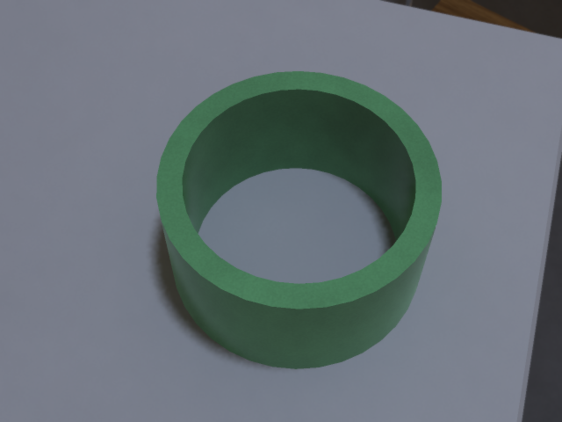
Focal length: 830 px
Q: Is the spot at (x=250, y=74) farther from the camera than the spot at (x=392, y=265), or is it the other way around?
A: The spot at (x=250, y=74).
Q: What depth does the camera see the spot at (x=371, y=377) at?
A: ~0.286 m.
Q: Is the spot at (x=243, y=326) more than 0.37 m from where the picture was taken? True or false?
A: False.
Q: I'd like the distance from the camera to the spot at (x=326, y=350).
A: ~0.276 m.
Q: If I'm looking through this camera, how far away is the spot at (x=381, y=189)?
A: ~0.313 m.
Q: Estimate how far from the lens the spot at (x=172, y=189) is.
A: ~0.269 m.
